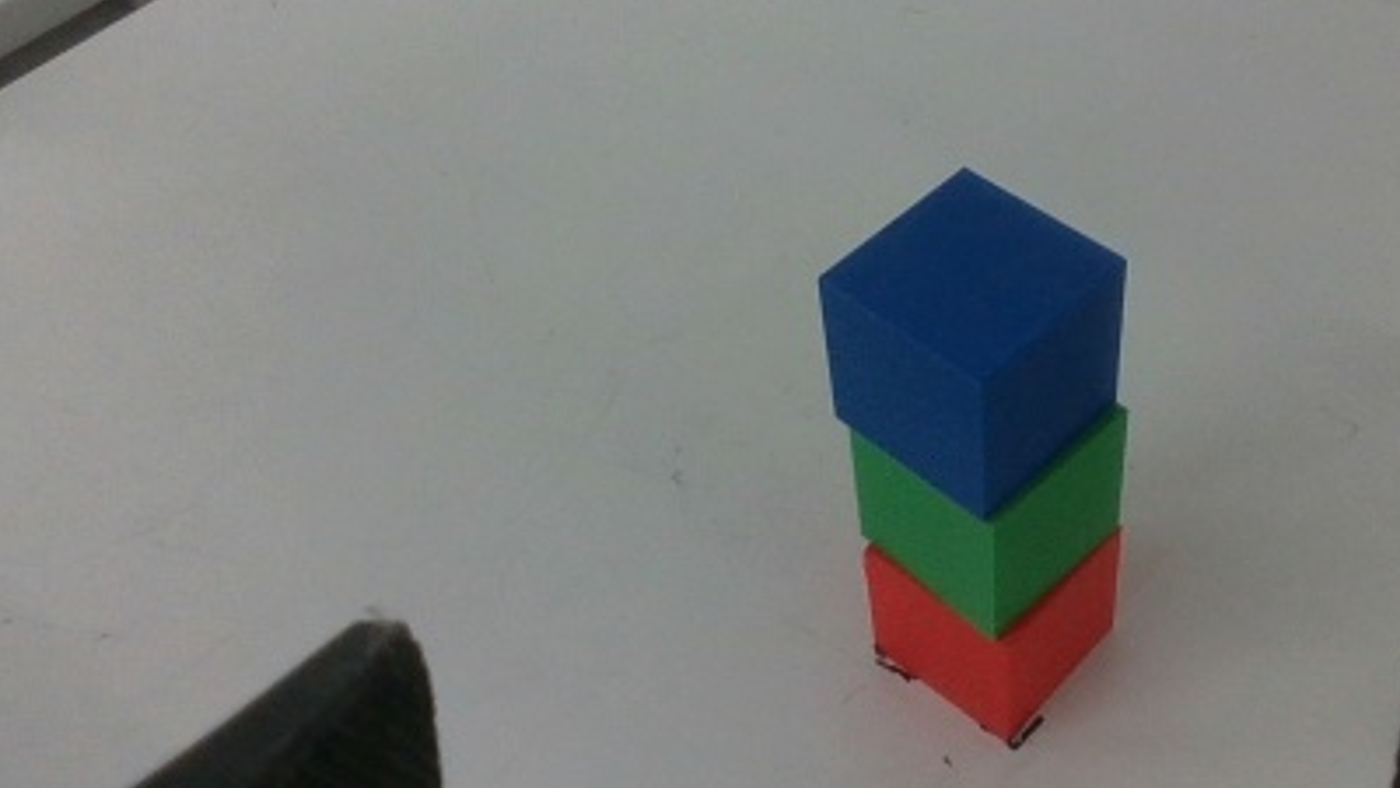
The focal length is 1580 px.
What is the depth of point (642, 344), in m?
0.554
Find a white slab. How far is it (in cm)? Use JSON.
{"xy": [306, 330], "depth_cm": 57.2}
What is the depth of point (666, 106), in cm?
63.6
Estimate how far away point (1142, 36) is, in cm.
64.4
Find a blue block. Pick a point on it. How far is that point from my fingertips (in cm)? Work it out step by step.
Where the fingertips would meet: pixel (919, 744), depth ≈ 11.9 cm
Blue block: pixel (974, 302), depth ≈ 34.3 cm
Forward = object depth - fingertip depth = 34.3 - 11.9 = 22.4 cm
Right of the fingertips ≈ 2.5 cm
Down from the fingertips ≈ -3.6 cm
Straight-line distance = √(forward² + right² + down²) = √(22.4² + 2.5² + (-3.6)²) = 22.8 cm
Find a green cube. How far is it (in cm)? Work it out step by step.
Position in the image: (995, 558)
Edge pixels: (869, 542), (1116, 515)
Apparent span = √((1116 - 869)² + (542 - 515)²) = 248 px
True span ≈ 6.4 cm
Distance from the camera = focal length · true span / apparent span = 1580 · 6.4 / 248 = 40.8 cm
